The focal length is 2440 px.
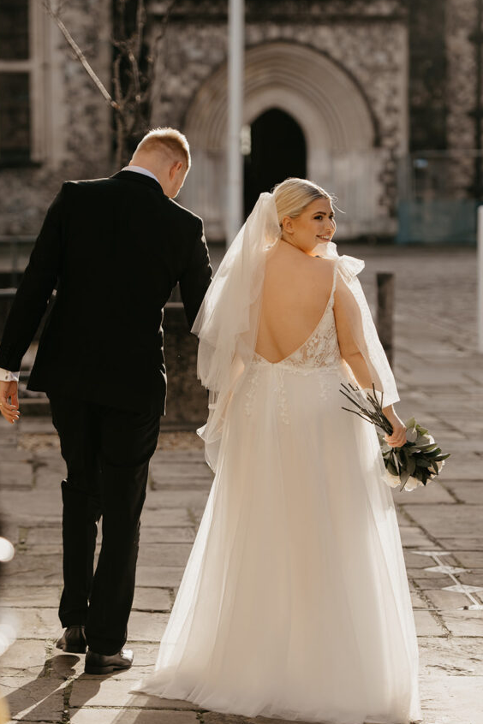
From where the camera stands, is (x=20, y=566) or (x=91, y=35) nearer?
(x=20, y=566)

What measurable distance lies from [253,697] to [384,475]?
841 millimetres

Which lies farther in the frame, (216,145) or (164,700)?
(216,145)

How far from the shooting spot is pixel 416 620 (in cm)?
811

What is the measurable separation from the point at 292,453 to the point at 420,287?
23174 millimetres

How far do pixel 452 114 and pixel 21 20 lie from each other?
27.5 ft

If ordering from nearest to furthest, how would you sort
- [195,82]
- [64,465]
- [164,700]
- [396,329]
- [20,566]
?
[164,700] < [20,566] < [64,465] < [396,329] < [195,82]

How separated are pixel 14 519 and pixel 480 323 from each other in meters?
10.6

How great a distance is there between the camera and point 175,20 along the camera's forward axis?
43046mm

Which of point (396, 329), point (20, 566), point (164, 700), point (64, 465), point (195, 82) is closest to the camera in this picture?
point (164, 700)

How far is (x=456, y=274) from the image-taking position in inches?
1312

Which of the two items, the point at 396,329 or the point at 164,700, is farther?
the point at 396,329

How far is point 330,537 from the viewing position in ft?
22.3

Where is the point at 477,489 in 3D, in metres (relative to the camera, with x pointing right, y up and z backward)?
(1.15, -0.62, -11.84)

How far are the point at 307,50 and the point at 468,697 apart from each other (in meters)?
37.7

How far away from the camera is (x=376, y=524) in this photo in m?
6.88

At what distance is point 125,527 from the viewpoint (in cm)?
715

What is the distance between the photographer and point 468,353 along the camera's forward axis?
20.7m

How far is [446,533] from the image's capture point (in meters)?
10.3

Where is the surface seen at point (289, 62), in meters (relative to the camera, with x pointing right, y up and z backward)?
(0.86, 5.45, -44.29)

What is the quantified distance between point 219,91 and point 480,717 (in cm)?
3765

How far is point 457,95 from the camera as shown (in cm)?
4573

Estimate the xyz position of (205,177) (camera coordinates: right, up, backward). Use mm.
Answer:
(-658, 3335, -44074)
